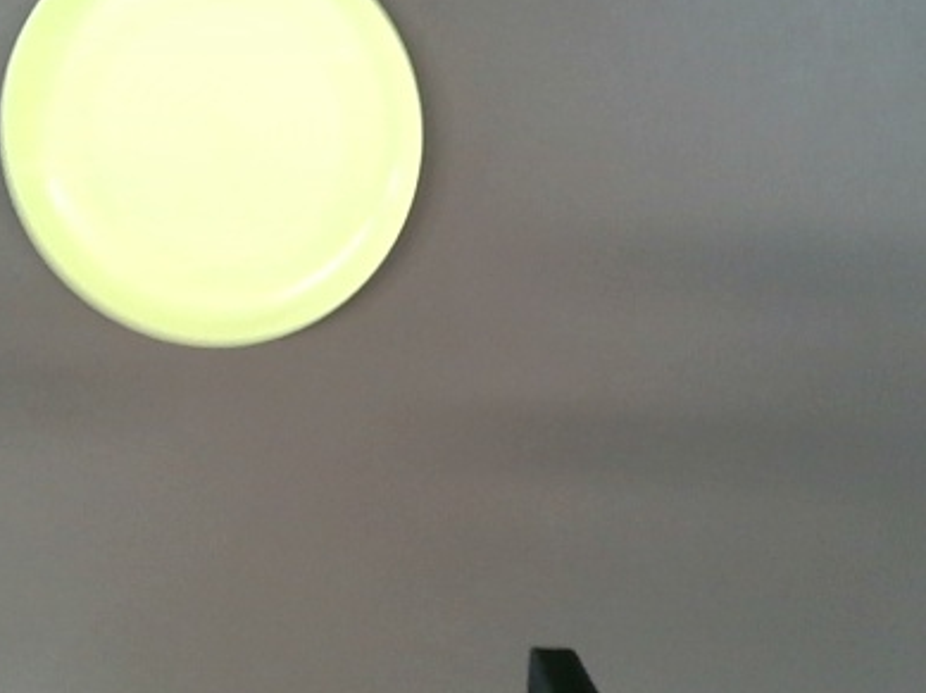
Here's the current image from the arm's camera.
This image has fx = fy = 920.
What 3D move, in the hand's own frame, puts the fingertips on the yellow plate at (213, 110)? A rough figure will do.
4 cm left, 13 cm up, 26 cm forward.

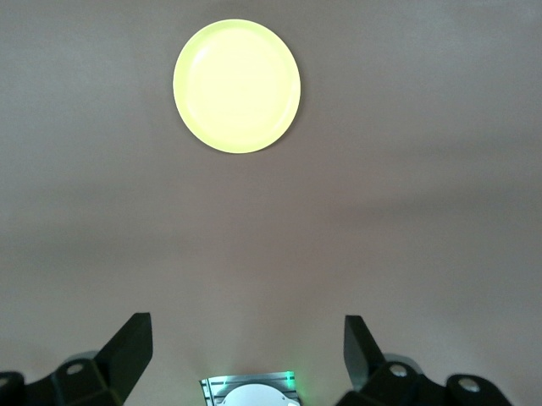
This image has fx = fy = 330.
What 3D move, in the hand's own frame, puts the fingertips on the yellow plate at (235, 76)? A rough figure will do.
4 cm left, 21 cm up, 34 cm forward.

